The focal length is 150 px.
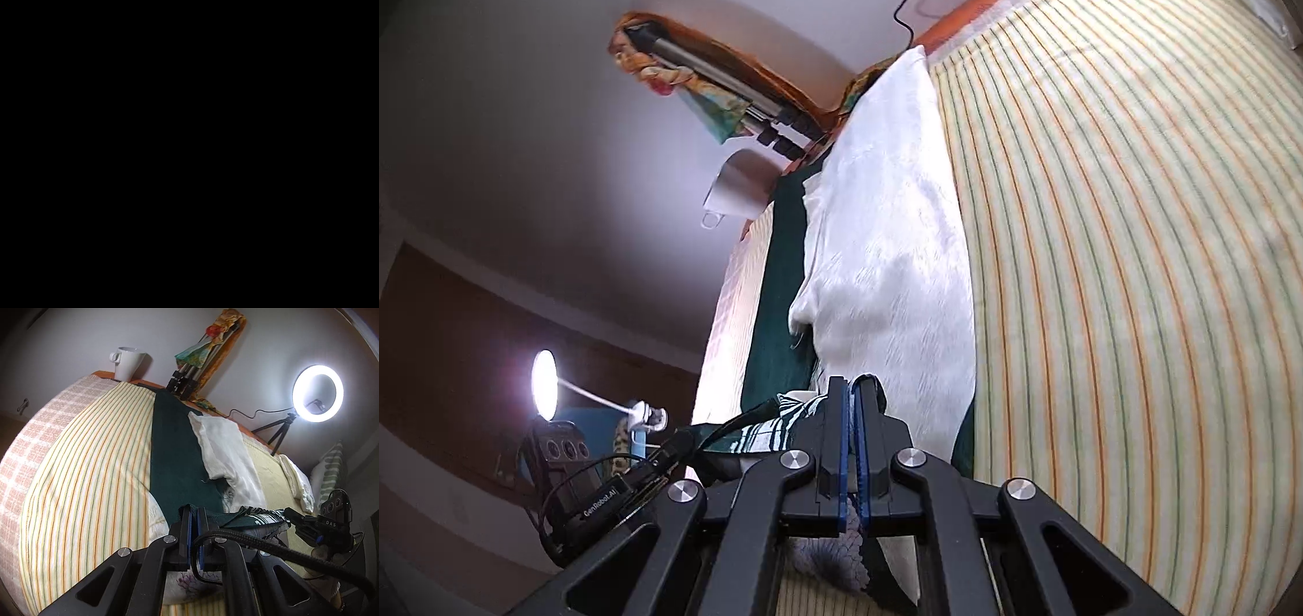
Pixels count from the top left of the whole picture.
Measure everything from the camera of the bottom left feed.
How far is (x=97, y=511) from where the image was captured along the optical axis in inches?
5.18

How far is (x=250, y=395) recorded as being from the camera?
17.35 inches

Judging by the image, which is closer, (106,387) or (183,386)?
(106,387)

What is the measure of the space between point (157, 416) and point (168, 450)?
0.089m

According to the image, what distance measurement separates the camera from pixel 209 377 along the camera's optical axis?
358mm

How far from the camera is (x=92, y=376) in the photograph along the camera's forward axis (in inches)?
10.47

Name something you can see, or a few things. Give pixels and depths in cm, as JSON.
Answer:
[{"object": "bed", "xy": [83, 474], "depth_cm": 14.4}]

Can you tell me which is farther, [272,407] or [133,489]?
[272,407]

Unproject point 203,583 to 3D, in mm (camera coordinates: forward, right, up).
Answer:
(132, 14, -129)

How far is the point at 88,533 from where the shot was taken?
11.2cm

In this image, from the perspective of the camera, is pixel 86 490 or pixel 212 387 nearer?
pixel 86 490

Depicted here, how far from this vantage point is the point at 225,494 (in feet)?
0.789

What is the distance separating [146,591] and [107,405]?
0.976 ft

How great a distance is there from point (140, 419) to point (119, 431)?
5.6cm

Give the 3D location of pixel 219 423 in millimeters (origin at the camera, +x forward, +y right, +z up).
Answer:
(370, 76, 128)

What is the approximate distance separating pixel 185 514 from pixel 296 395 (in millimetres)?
547

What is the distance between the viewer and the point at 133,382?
34.9cm

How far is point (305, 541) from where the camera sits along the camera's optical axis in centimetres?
22.4
